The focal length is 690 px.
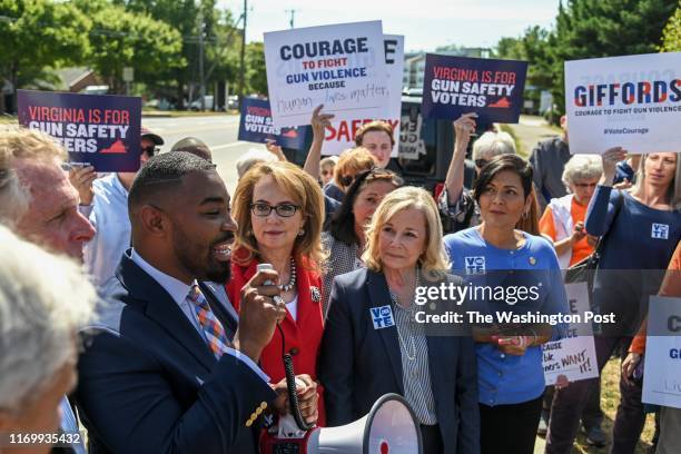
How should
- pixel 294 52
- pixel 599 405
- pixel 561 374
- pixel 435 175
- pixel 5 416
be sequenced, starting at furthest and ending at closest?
pixel 435 175, pixel 294 52, pixel 599 405, pixel 561 374, pixel 5 416

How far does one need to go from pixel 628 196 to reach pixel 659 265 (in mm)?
477

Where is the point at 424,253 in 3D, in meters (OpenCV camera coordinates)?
(0.39, 0.12, 3.20)

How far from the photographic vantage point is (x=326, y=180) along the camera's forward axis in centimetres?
645

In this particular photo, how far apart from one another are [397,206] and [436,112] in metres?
2.99

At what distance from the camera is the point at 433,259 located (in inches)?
125

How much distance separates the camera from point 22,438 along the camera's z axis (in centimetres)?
112

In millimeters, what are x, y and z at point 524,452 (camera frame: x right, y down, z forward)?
(886, 1084, 3305)

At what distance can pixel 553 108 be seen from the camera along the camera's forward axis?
49.3m

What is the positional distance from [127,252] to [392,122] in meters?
5.08

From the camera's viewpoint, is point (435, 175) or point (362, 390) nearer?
point (362, 390)

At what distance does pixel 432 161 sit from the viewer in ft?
25.8

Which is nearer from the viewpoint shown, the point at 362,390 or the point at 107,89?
the point at 362,390

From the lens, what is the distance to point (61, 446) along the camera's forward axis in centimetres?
160

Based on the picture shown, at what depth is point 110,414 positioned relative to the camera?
167 cm

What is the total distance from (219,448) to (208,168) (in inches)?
31.7

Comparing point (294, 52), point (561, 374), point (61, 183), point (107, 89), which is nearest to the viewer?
point (61, 183)

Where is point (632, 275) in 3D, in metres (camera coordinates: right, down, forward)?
(1.88, 0.31, 4.41)

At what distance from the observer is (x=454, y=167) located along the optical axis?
4.89 meters

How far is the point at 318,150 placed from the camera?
520cm

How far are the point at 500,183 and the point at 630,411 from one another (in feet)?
5.49

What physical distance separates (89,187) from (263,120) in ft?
12.7

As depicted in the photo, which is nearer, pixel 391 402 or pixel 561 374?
pixel 391 402
